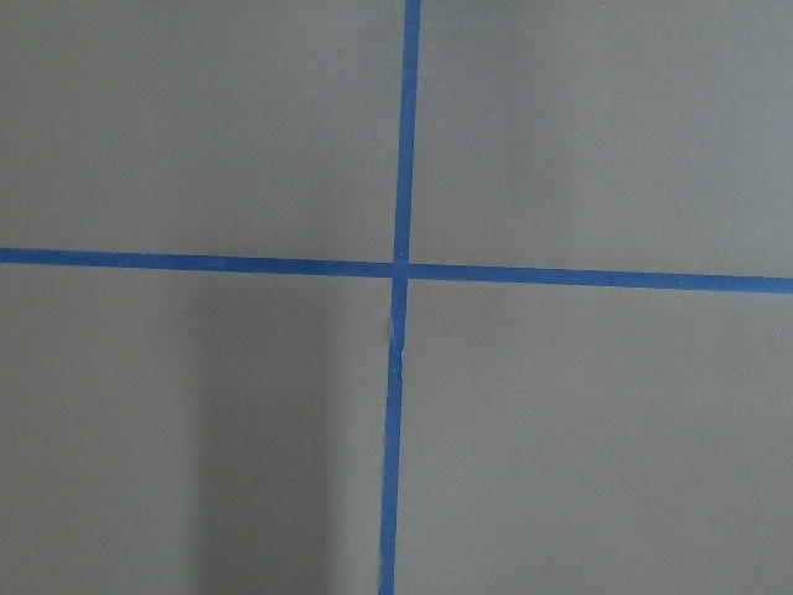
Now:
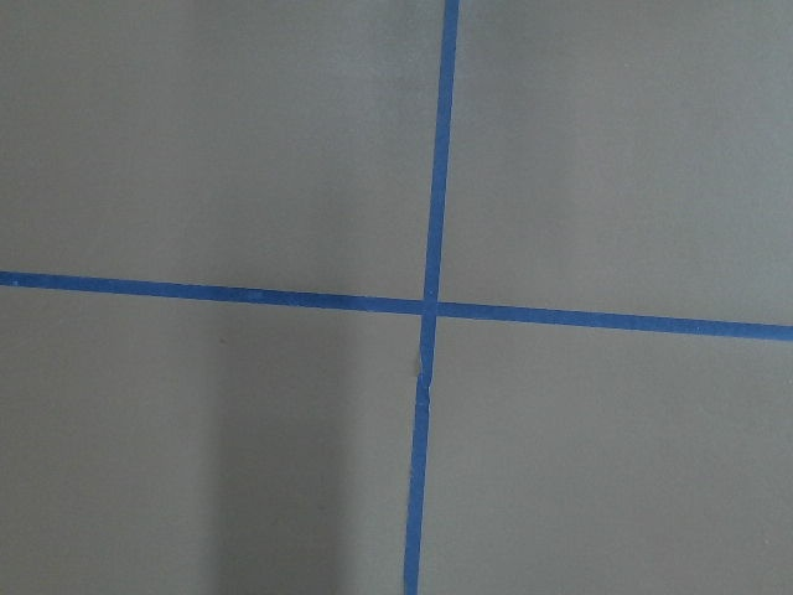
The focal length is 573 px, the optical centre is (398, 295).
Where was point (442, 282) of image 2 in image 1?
[413, 242]
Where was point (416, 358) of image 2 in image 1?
[388, 323]
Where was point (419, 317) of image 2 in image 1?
[389, 281]
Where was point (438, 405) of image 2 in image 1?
[411, 372]
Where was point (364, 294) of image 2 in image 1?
[332, 258]
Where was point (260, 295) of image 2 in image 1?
[223, 262]
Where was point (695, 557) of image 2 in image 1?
[681, 519]
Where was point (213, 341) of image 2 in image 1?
[176, 312]
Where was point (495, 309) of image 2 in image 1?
[468, 269]
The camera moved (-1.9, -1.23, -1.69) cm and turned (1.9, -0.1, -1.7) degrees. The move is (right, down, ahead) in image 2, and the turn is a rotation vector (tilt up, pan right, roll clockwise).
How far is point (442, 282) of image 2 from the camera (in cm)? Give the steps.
Same point in image 1: (413, 242)
Lens distortion: small
With the camera's turn undone = (413, 242) rotated by (-1.9, 0.1, 1.7) degrees = (415, 262)
Parallax in x = 415 − 442 = -27 px
Pixels from centre = 415 − 398 = 17 px
Depth = (focal length × move right − pixels from centre × move ahead) / parallax = (573 × (-1.9) − 17 × (-1.69)) / (-27) = (-1088.7 − (-28.73)) / (-27) = -1059.97 / (-27) = 39.3 cm
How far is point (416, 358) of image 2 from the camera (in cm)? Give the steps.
Same point in image 1: (388, 323)
Lens distortion: small
With the camera's turn undone = (388, 323) rotated by (-1.9, 0.1, 1.7) degrees = (388, 342)
Parallax in x = 388 − 416 = -28 px
Pixels from centre = 388 − 398 = -10 px
Depth = (focal length × move right − pixels from centre × move ahead) / parallax = (573 × (-1.9) − (-10) × (-1.69)) / (-28) = (-1088.7 − 16.9) / (-28) = -1105.6 / (-28) = 39.5 cm
